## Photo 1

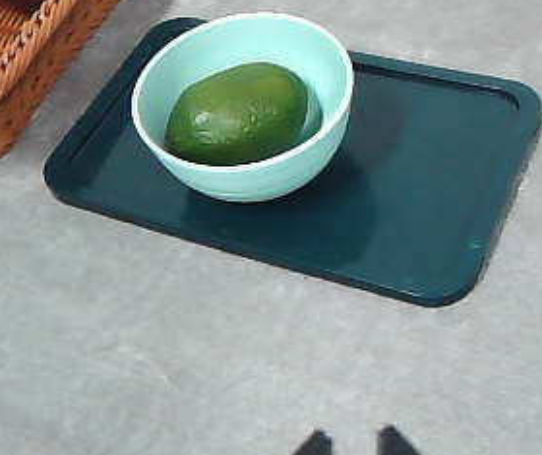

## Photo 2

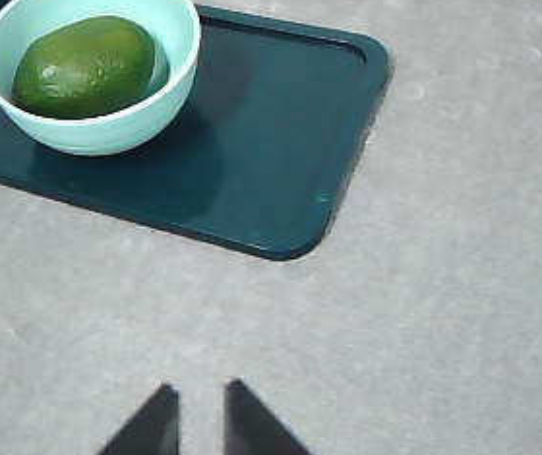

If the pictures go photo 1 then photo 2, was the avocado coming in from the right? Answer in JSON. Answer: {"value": "yes"}
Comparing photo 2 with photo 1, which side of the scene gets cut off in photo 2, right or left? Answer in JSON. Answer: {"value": "left"}
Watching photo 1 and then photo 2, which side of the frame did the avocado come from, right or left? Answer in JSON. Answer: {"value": "right"}
